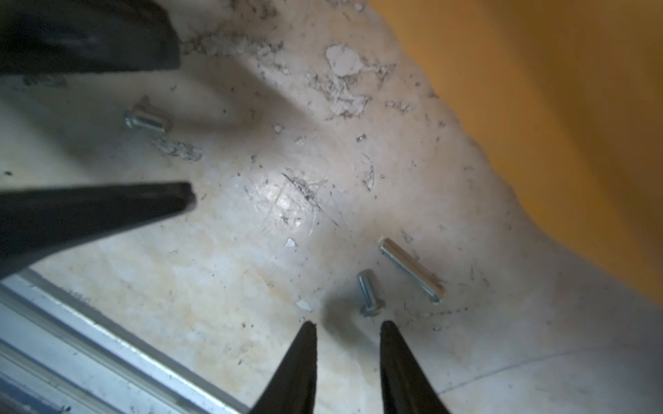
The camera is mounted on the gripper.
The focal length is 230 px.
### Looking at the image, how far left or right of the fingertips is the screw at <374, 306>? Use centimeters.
Should be 1.7 cm to the right.

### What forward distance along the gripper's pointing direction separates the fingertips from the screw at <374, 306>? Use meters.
I'd say 0.010 m.

